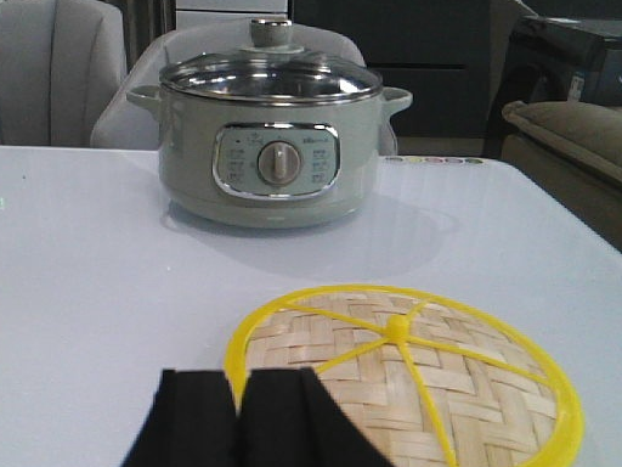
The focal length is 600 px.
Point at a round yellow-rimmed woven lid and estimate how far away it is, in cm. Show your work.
Position in the image: (458, 399)
Endpoints: (264, 305), (570, 465)
Apparent size = sqrt((570 - 264)**2 + (465 - 305)**2) = 345 px
True size ~ 21.7 cm
Distance from the camera = focal length * true size / apparent size = 600 * 21.7 / 345 = 37.7 cm
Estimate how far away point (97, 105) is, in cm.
140.8
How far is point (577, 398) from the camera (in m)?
0.371
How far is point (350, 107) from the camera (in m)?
0.572
